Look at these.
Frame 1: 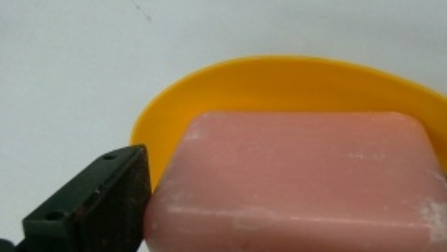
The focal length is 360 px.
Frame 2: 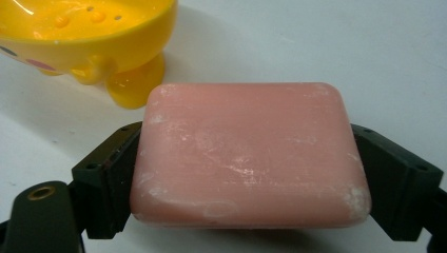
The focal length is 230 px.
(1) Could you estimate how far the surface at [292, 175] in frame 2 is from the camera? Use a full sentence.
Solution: The range from the camera to the surface at [292, 175] in frame 2 is 6.6 cm.
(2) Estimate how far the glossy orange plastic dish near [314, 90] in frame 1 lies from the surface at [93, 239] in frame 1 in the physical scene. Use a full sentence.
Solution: Between the surface at [93, 239] in frame 1 and the glossy orange plastic dish near [314, 90] in frame 1, the distance is 8.1 cm.
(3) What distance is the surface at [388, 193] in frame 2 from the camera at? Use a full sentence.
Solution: The surface at [388, 193] in frame 2 sits 7.0 cm from the camera.
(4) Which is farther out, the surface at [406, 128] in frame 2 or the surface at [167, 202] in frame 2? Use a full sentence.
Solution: Ranking the surface at [406, 128] in frame 2 and the surface at [167, 202] in frame 2 by depth, the farther comes out as the surface at [406, 128] in frame 2.
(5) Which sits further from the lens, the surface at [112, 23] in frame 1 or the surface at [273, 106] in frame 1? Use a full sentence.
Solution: Of the surface at [273, 106] in frame 1 and the surface at [112, 23] in frame 1, the one with the larger depth is the surface at [112, 23] in frame 1.
